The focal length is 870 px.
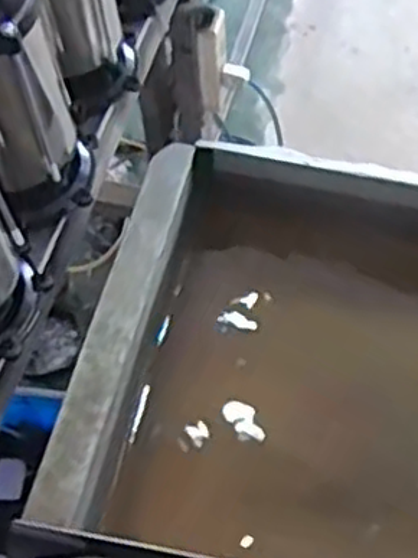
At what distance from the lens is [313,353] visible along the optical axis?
3.202 ft

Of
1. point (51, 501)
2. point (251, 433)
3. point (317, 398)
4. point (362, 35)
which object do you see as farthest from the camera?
point (362, 35)

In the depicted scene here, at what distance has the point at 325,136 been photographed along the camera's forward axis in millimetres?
1959

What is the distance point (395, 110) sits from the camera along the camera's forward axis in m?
1.987

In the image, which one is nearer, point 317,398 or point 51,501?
point 51,501

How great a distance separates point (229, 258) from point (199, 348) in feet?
0.340

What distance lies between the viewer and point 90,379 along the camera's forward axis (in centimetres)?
79.7

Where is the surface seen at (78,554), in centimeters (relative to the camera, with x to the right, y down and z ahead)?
(-10.1, 21.6, 69.7)

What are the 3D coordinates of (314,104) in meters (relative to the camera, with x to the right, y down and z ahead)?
(0.251, -0.412, 2.040)

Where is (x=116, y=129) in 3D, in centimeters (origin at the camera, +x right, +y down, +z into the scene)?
(-10.3, -16.9, 100.0)

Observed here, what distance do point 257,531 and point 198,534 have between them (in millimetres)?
60

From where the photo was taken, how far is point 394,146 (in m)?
1.931

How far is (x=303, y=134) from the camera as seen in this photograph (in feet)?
6.430

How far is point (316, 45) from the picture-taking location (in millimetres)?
2187

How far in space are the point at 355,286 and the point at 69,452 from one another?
1.257 feet

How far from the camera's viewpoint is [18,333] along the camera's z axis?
0.824 m

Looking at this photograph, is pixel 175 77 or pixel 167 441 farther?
pixel 175 77

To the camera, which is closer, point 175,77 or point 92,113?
point 92,113

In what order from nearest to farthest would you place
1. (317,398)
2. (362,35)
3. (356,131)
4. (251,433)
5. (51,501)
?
(51,501), (251,433), (317,398), (356,131), (362,35)

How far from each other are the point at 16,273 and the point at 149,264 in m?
0.128

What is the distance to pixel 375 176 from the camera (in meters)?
0.950

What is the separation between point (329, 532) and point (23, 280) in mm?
397

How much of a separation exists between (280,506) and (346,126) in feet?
4.140
